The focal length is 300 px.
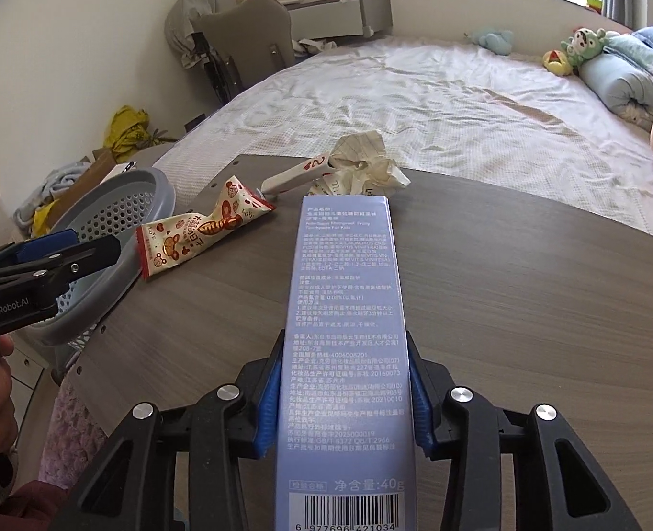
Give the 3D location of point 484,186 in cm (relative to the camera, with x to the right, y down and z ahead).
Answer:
(13.7, -6.9, 22.3)

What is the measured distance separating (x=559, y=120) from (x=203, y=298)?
0.77 meters

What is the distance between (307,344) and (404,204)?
0.527ft

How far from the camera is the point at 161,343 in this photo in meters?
0.18

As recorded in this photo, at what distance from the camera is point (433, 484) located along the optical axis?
0.10 meters

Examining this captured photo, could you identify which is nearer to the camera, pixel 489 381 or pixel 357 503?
pixel 357 503

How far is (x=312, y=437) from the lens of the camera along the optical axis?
0.08m

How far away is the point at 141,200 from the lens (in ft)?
1.21

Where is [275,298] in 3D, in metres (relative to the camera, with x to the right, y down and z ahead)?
(-0.034, 0.022, 0.190)

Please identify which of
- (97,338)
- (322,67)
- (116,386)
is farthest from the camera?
(322,67)

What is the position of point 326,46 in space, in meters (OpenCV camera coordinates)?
(-0.019, -1.032, 1.107)

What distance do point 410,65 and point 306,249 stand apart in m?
0.97

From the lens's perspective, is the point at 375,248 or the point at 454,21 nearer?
the point at 375,248

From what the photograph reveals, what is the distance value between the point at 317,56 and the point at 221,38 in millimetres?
496

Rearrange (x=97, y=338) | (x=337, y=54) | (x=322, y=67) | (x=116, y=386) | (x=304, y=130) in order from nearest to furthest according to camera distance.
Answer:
(x=116, y=386)
(x=97, y=338)
(x=304, y=130)
(x=322, y=67)
(x=337, y=54)

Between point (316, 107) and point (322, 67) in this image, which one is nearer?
point (316, 107)

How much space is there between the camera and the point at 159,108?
125.1cm

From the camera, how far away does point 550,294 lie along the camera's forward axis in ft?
0.49

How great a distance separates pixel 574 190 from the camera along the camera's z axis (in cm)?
32.9

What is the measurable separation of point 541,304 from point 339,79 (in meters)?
0.84

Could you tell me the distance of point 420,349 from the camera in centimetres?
15.1

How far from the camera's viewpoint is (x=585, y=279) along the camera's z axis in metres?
0.15

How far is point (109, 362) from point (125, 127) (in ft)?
4.52
